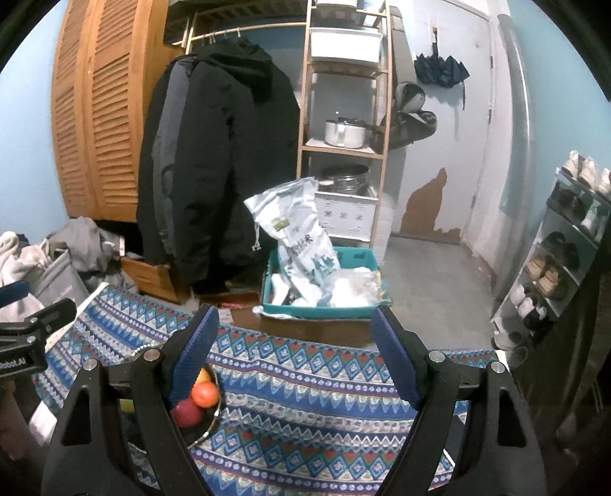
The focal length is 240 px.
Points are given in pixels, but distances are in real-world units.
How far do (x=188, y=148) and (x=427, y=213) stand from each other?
5.311 feet

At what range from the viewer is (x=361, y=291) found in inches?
25.12

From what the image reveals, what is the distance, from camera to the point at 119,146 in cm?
62.3

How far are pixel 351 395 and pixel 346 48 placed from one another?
89.6 cm

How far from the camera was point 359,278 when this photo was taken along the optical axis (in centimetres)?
62.6

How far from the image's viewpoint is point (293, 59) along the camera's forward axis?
0.80m

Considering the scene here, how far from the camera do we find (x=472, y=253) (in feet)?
4.81

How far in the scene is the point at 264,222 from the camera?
1.949 feet

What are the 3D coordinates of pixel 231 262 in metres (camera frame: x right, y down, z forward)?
(-0.215, 0.053, 0.779)

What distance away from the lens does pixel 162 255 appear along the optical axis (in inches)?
28.38

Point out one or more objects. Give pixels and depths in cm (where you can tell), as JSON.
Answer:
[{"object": "shoe rack", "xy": [565, 260]}, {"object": "bowl", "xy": [206, 429]}, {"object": "wooden shelf", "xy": [344, 149], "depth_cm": 72.5}, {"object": "red apple", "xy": [187, 413], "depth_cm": 27.9}]

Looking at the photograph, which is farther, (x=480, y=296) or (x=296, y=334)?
(x=480, y=296)

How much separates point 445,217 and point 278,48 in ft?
5.21

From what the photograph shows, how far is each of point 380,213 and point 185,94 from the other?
1000mm

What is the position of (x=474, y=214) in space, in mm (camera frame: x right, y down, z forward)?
(1393, -248, 1436)

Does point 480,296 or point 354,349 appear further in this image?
point 480,296

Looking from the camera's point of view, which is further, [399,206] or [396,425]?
[399,206]

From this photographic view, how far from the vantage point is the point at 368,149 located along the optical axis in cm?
77.5
